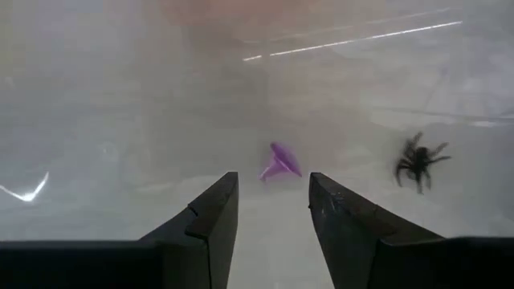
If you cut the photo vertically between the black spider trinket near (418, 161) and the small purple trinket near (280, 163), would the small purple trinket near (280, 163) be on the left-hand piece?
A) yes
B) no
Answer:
A
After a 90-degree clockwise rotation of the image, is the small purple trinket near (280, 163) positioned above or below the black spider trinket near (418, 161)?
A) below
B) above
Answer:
B
